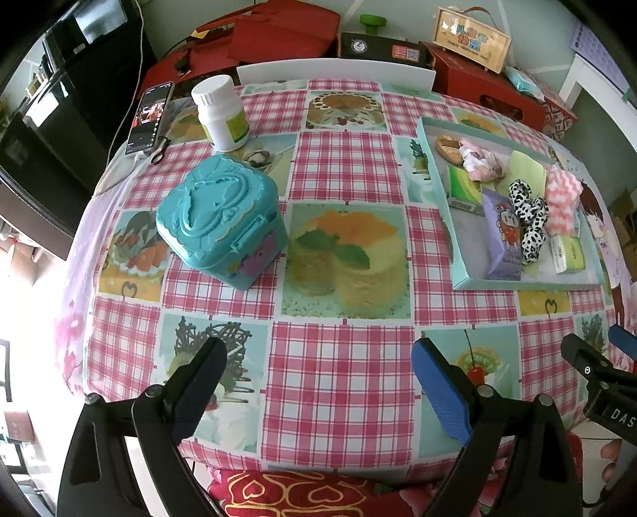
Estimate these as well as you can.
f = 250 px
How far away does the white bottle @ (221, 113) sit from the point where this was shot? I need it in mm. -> about 224 mm
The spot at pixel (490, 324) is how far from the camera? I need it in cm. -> about 18.7 cm
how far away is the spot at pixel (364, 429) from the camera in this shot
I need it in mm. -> about 163 mm
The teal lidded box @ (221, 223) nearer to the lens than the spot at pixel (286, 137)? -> yes
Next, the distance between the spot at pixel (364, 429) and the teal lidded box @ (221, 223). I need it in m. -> about 0.184 m
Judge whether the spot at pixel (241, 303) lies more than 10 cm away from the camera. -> yes
